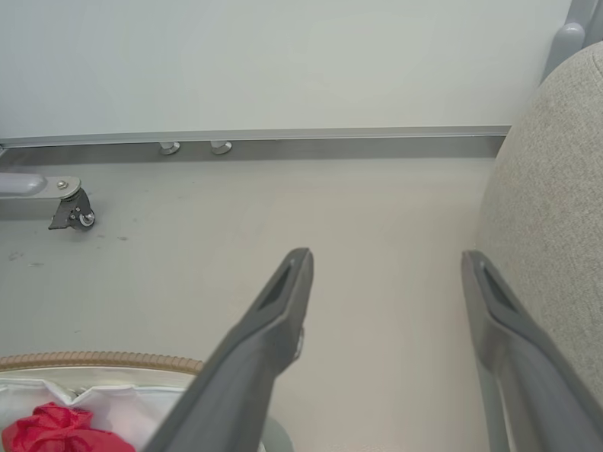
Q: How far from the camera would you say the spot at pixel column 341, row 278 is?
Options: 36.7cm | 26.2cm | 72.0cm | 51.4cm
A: 51.4cm
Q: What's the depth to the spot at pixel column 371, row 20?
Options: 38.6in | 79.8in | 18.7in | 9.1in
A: 18.7in
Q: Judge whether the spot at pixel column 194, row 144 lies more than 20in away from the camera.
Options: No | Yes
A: Yes
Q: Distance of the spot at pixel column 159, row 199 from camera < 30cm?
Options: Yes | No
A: No
